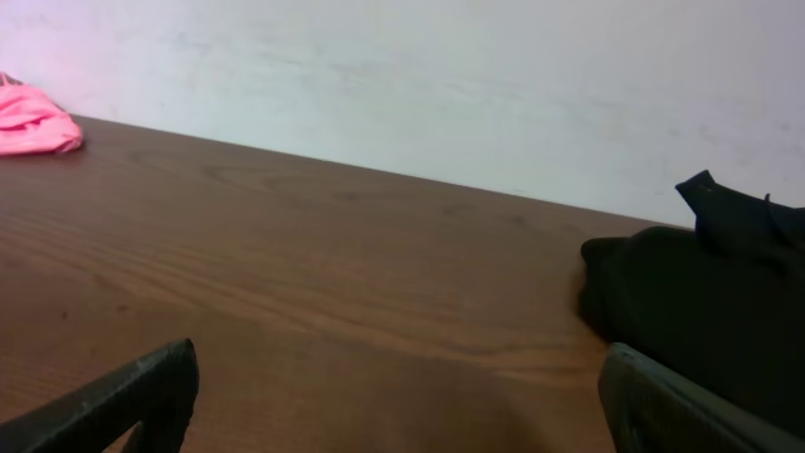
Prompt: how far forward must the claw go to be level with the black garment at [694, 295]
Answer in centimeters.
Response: 17.1 centimeters

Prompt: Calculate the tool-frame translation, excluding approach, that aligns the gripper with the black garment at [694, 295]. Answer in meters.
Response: Right: 0.210 meters and down: 0.094 meters

